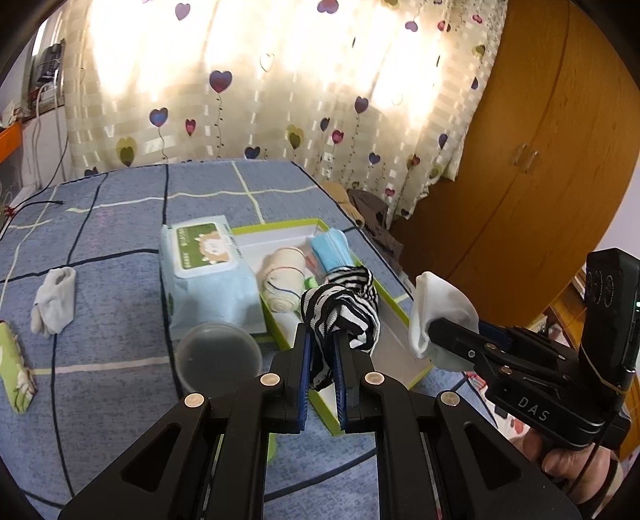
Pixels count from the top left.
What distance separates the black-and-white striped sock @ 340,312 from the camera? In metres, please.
0.111 metres
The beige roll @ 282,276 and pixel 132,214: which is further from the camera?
Pixel 132,214
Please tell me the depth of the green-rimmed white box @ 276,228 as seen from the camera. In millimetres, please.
361 millimetres
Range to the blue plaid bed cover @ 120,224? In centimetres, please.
30.0 centimetres
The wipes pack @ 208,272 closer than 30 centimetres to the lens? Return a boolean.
True
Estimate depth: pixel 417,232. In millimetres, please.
1058 millimetres
